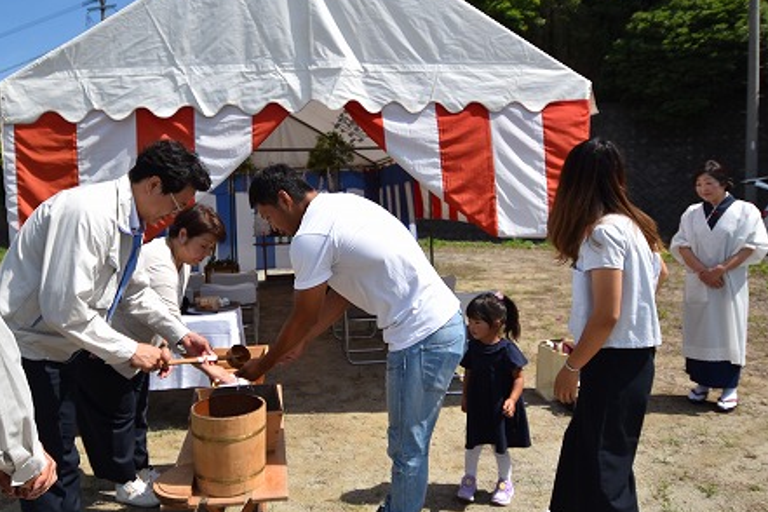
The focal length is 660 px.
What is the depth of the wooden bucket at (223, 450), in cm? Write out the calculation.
Endpoints: (228, 390), (228, 497)
Actual span ≈ 38.9 cm
Span in pixels = 497 - 390 = 107 px
Depth = focal length · actual span / span in pixels = 660 · 38.9 / 107 = 239.9 cm
